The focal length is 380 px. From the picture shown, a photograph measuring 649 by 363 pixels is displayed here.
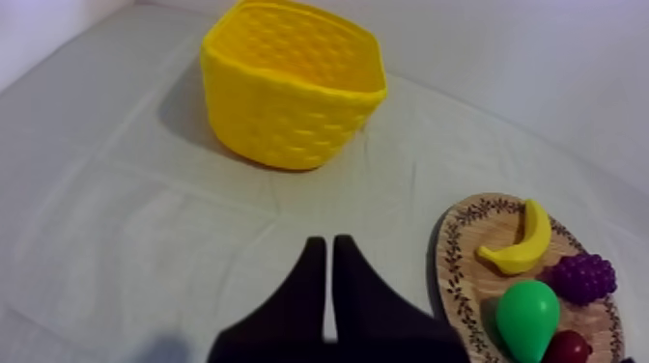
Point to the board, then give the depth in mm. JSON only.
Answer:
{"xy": [455, 280], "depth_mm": 356}

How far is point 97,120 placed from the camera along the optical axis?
379 mm

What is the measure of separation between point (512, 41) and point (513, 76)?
7.4 cm

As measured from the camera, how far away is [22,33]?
1.218 feet

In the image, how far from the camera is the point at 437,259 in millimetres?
367

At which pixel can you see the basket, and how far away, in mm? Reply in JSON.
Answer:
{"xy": [290, 130], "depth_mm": 356}

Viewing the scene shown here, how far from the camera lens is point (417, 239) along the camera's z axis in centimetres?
39.8

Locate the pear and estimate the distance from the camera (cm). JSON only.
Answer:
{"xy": [527, 315], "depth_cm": 29.7}

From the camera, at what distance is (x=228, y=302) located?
0.931 ft

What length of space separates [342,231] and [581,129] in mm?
664

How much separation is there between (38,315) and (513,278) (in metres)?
0.480

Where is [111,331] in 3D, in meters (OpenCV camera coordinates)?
(-0.159, 0.110, 0.231)

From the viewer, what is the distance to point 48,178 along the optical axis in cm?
30.4

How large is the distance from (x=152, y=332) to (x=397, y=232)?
0.266 metres

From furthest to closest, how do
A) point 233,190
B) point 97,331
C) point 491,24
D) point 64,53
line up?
1. point 491,24
2. point 64,53
3. point 233,190
4. point 97,331

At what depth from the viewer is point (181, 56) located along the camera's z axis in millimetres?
522

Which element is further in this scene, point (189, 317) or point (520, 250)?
point (520, 250)

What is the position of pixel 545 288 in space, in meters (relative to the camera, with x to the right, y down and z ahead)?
(0.220, 0.103, 0.313)

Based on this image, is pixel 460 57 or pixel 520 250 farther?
pixel 460 57

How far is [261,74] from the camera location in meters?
0.314
